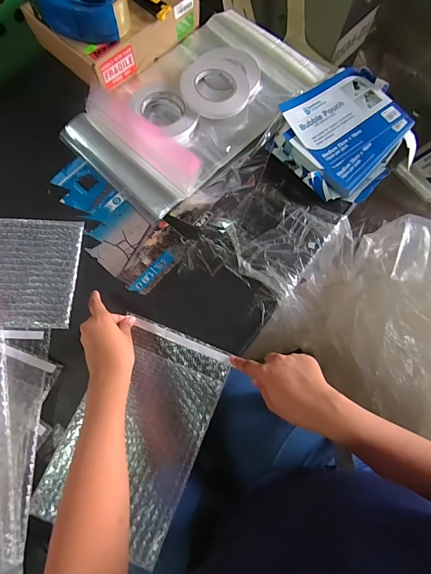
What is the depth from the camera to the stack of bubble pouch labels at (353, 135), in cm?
59.9
